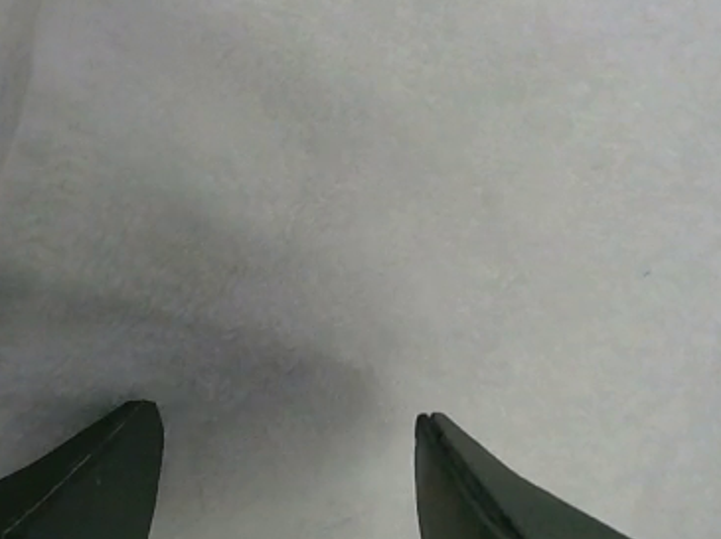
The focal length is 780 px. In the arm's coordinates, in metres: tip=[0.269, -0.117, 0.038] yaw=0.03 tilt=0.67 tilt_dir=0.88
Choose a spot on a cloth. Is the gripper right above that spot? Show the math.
Cloth: pixel (548, 149)
Going straight down, the gripper lands at: (240, 379)
Gap right in the picture ≈ 0.077 m
Gap up in the picture ≈ 0.044 m
Picture right, in the arm's axes = (cos(yaw), sin(yaw)) = (cos(0.03), sin(0.03)) = (1.000, 0.030)
Picture up, in the arm's axes = (-sin(yaw), cos(yaw)) = (-0.030, 1.000)
Move = gap right × picture right + gap up × picture up = 0.077 × (1.000, 0.030) + 0.044 × (-0.030, 1.000) = (0.076, 0.046) m
Goal = tip + move = (0.269, -0.117) + (0.076, 0.046) = (0.345, -0.071) m
Distance to move = √(0.076² + 0.046²) = 0.089 m
Lined up (within 0.02 m)? 0.089 ≥ 0.02, so no
